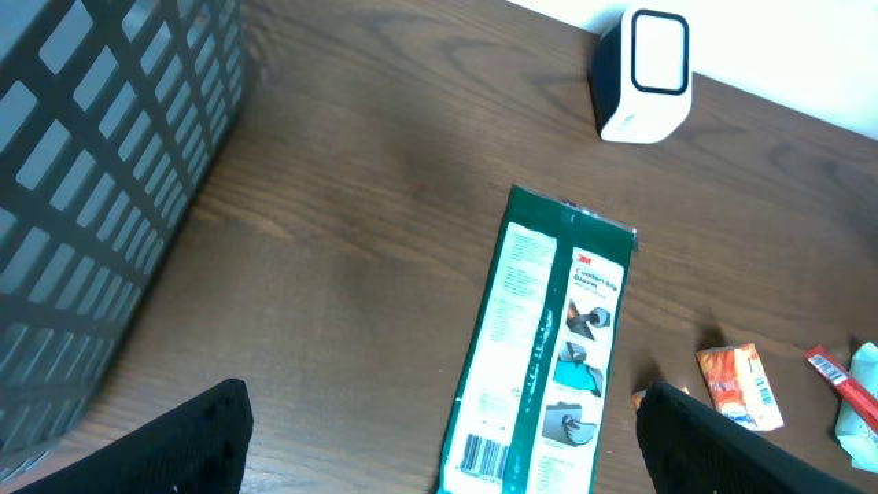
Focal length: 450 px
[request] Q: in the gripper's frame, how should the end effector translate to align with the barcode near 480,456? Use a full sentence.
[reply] To point right at the barcode near 480,456, I need to shift 1.2 inches right and 9.5 inches down.
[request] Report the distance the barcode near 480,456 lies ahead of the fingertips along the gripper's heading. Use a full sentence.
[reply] Counting only the direction the gripper points, the barcode near 480,456 is ahead of the jaw tips by 7.1 inches.
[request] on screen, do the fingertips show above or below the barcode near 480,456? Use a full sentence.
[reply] The fingertips appear above the barcode near 480,456 in the picture.
